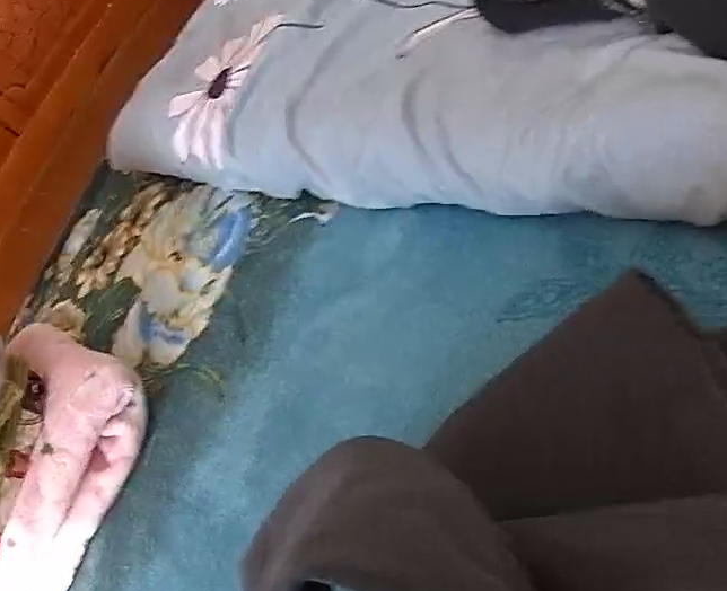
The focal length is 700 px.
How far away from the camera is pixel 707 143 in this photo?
0.272 metres

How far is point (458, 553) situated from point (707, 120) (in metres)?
0.221

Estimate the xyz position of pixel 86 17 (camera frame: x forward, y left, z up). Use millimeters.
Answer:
(863, 372, 407)

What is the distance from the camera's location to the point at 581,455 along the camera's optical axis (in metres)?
0.211

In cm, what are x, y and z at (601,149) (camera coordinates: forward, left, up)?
(31.5, -11.2, 7.4)

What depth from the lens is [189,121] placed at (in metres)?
0.550

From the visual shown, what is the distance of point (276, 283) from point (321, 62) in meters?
0.159

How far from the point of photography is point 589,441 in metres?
0.211

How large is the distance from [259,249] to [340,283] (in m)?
0.105

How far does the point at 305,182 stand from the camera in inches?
19.02

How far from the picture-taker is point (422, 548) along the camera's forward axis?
158 mm

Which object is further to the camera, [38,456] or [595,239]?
[38,456]

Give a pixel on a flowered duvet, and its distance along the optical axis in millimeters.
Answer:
[455, 72], 383 millimeters

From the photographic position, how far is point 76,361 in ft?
1.639

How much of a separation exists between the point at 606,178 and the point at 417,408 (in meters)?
0.152

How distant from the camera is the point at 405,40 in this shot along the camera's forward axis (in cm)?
42.3

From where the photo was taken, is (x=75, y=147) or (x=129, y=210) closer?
(x=129, y=210)

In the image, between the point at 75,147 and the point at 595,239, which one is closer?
the point at 595,239
